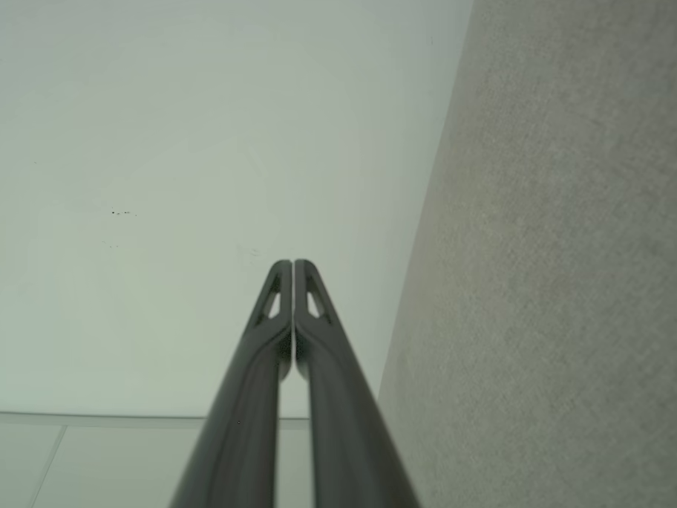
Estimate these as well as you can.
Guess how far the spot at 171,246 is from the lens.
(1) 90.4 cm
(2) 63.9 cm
2
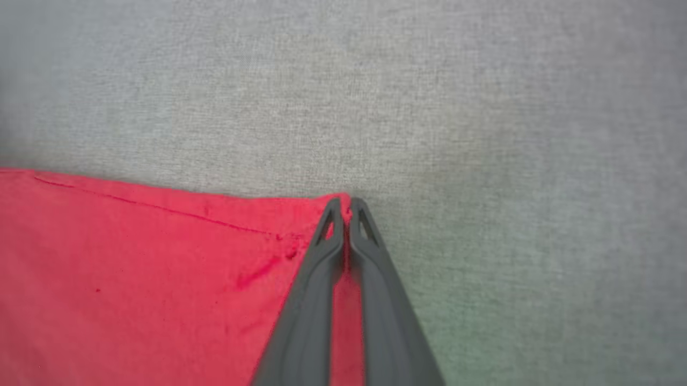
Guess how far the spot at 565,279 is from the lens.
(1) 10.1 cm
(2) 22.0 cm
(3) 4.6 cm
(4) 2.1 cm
1
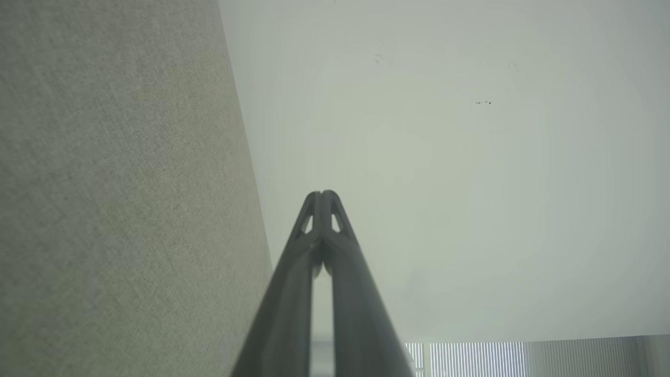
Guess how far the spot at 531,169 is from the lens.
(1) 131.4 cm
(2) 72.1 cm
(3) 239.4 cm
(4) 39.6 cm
2
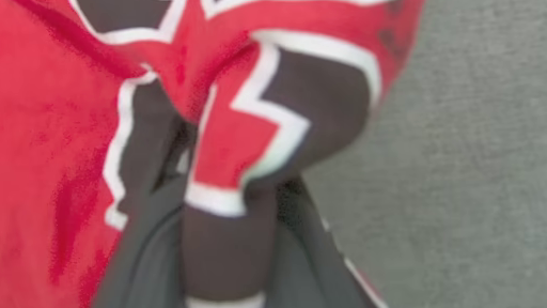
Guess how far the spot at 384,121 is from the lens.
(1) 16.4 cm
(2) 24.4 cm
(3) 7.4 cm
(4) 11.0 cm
1
